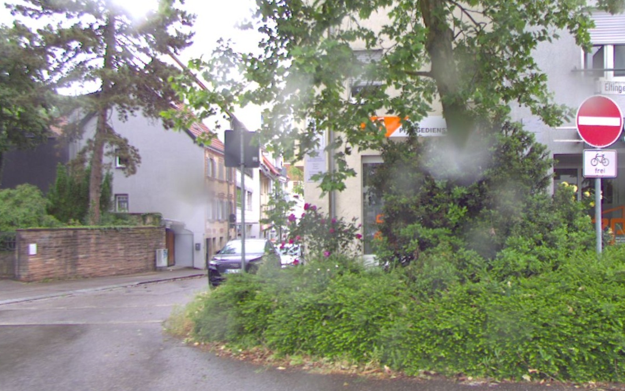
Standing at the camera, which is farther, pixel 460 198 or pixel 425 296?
pixel 460 198

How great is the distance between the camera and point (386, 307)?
6.42m

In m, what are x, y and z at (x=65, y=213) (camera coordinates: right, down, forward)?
(-12.02, 0.91, 28.75)

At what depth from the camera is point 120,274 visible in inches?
1052

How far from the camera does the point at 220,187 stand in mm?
36895

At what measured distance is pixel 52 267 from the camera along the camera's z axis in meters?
22.4

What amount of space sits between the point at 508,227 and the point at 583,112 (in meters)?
1.53

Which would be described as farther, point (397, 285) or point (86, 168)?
point (86, 168)

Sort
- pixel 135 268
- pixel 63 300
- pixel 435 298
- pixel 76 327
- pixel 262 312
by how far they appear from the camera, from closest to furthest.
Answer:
1. pixel 435 298
2. pixel 262 312
3. pixel 76 327
4. pixel 63 300
5. pixel 135 268

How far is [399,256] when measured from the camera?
25.4 ft

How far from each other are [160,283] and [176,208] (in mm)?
11938

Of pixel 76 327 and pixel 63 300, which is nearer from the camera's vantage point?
pixel 76 327

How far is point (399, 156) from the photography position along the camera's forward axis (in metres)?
7.76

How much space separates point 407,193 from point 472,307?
80.7 inches

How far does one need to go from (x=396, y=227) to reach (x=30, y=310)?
9205 millimetres

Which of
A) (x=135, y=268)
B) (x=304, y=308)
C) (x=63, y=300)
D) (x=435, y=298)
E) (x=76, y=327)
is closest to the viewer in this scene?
(x=435, y=298)

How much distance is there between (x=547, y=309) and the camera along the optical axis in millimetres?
5652

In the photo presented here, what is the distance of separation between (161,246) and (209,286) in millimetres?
22255

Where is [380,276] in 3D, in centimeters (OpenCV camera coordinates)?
(86, 98, 711)

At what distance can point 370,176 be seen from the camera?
8.21m

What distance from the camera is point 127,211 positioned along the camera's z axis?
101ft

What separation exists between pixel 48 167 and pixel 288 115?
27960 millimetres

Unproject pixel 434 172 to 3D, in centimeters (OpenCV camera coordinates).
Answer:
(163, -29, 755)
